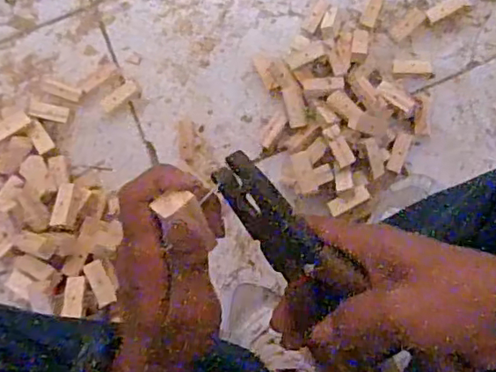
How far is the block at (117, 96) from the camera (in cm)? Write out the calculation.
Endpoints: (101, 108), (137, 84)
True size ≈ 5.7 cm
Size in the image = sqrt((137 - 101)^2 + (108 - 84)^2) = 43 px
Focal length ≈ 540 px
Distance from the camera = focal length * true size / size in the image = 540 * 5.7 / 43 = 71.6 cm
